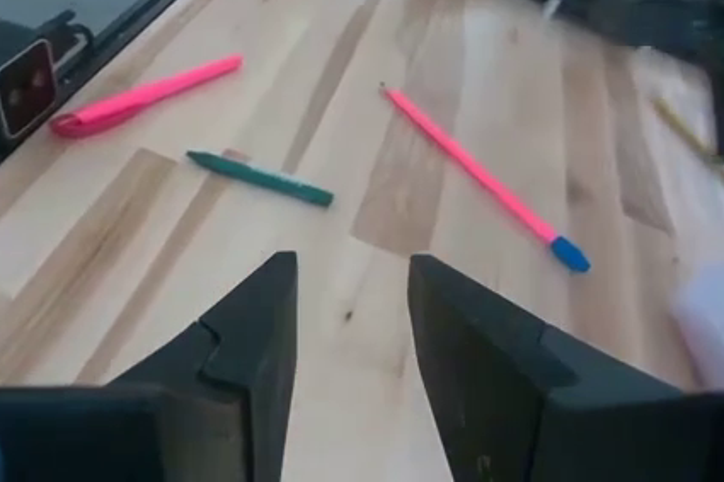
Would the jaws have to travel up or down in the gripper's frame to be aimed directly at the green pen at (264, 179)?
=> In gripper coordinates, the vertical direction toward the green pen at (264, 179) is down.
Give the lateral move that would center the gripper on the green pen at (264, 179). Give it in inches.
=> Maybe 1.3 in to the left.
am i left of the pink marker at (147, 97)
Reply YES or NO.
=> NO.
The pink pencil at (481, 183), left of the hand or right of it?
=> Right!
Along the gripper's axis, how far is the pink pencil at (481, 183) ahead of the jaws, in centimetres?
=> 25.1 cm or so.
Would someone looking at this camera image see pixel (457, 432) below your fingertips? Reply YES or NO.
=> YES.
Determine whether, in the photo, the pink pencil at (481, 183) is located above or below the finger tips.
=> The pink pencil at (481, 183) appears above the finger tips in the photo.
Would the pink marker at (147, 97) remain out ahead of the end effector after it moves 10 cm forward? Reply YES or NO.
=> YES.
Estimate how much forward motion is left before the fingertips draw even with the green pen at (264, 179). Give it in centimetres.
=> 20.6 cm ahead.
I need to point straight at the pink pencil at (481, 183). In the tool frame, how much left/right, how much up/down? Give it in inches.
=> The gripper should go 4.3 in to the right and 3.0 in down.
